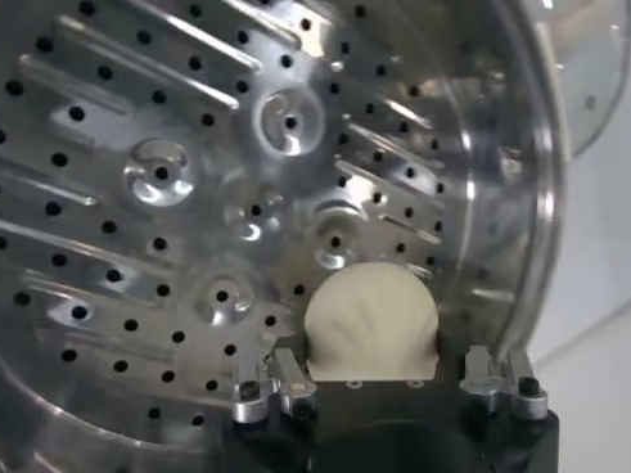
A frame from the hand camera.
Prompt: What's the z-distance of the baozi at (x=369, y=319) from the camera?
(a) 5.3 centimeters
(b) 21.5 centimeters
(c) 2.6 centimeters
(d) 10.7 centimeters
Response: b

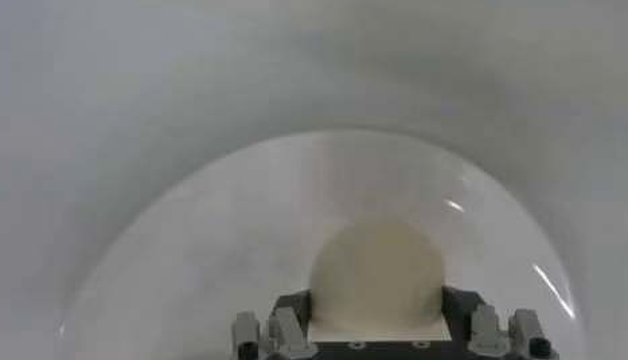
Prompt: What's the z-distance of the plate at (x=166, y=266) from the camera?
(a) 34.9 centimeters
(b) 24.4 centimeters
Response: b

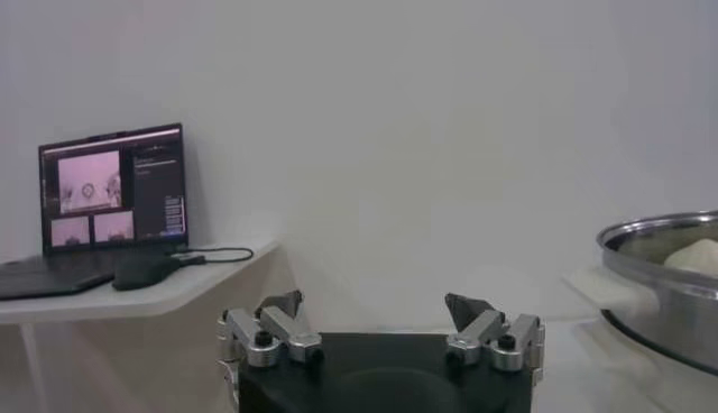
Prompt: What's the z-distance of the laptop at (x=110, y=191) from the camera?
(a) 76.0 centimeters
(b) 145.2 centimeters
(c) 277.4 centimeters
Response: a

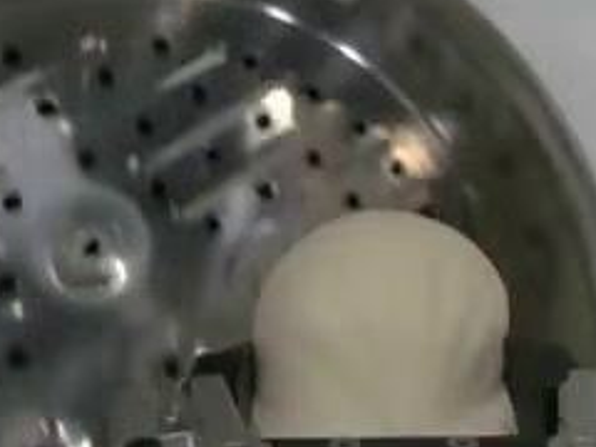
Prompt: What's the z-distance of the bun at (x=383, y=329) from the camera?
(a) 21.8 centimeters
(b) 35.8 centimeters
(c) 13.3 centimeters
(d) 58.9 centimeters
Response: a

